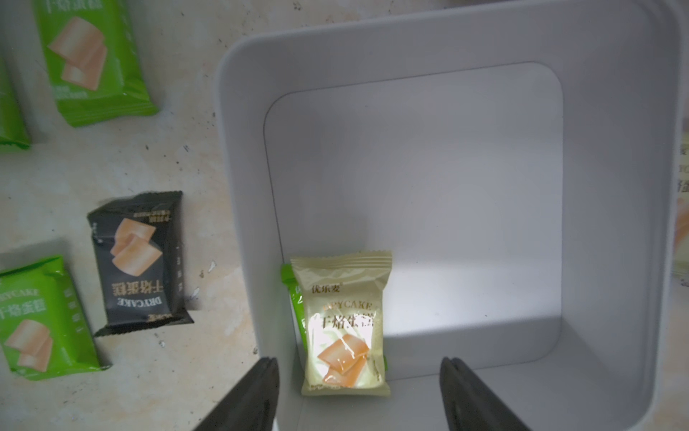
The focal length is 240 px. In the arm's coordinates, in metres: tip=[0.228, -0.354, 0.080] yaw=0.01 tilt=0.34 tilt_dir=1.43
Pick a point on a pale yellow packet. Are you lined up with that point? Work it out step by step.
Pale yellow packet: at (343, 283)
Where the gripper would land: (345, 318)
Offset right in the picture: about -0.001 m
Offset up in the picture: about 0.017 m
Picture right, in the arm's axes = (cos(yaw), sin(yaw)) = (cos(0.01), sin(0.01)) = (1.000, 0.010)
Picture up, in the arm's axes = (-sin(yaw), cos(yaw)) = (-0.010, 1.000)
Move = offset right * picture right + offset up * picture up = -0.001 * (1.000, 0.010) + 0.017 * (-0.010, 1.000) = (-0.001, 0.017) m
Goal = tip + move = (0.228, -0.354) + (-0.001, 0.017) = (0.227, -0.337) m
Length of the move = sqrt((-0.001)^2 + 0.017^2) = 0.017 m
Lined up (within 0.02 m)? 0.017 < 0.02, so yes
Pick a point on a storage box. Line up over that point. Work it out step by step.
Storage box: at (467, 138)
Where the gripper would land: (345, 318)
Offset right in the picture: about 0.075 m
Offset up in the picture: about 0.090 m
Picture right, in the arm's axes = (cos(yaw), sin(yaw)) = (cos(0.01), sin(0.01)) = (1.000, 0.010)
Picture up, in the arm's axes = (-sin(yaw), cos(yaw)) = (-0.010, 1.000)
Move = offset right * picture right + offset up * picture up = 0.075 * (1.000, 0.010) + 0.090 * (-0.010, 1.000) = (0.074, 0.091) m
Goal = tip + move = (0.228, -0.354) + (0.074, 0.091) = (0.302, -0.263) m
Length of the move = sqrt(0.074^2 + 0.091^2) = 0.117 m
Lined up before moving (within 0.02 m)? 0.117 >= 0.02, so no
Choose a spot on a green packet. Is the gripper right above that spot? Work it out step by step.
Green packet: at (84, 29)
Where the gripper would land: (345, 318)
Offset right in the picture: about -0.136 m
Offset up in the picture: about 0.140 m
Picture right, in the arm's axes = (cos(yaw), sin(yaw)) = (cos(0.01), sin(0.01)) = (1.000, 0.010)
Picture up, in the arm's axes = (-sin(yaw), cos(yaw)) = (-0.010, 1.000)
Move = offset right * picture right + offset up * picture up = -0.136 * (1.000, 0.010) + 0.140 * (-0.010, 1.000) = (-0.137, 0.139) m
Goal = tip + move = (0.228, -0.354) + (-0.137, 0.139) = (0.091, -0.215) m
Length of the move = sqrt((-0.137)^2 + 0.139^2) = 0.195 m
Lined up (within 0.02 m)? 0.195 >= 0.02, so no
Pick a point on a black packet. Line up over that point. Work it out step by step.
Black packet: at (135, 225)
Where the gripper would land: (345, 318)
Offset right in the picture: about -0.122 m
Offset up in the picture: about 0.042 m
Picture right, in the arm's axes = (cos(yaw), sin(yaw)) = (cos(0.01), sin(0.01)) = (1.000, 0.010)
Picture up, in the arm's axes = (-sin(yaw), cos(yaw)) = (-0.010, 1.000)
Move = offset right * picture right + offset up * picture up = -0.122 * (1.000, 0.010) + 0.042 * (-0.010, 1.000) = (-0.122, 0.041) m
Goal = tip + move = (0.228, -0.354) + (-0.122, 0.041) = (0.106, -0.313) m
Length of the move = sqrt((-0.122)^2 + 0.041^2) = 0.129 m
Lined up before moving (within 0.02 m)? 0.129 >= 0.02, so no
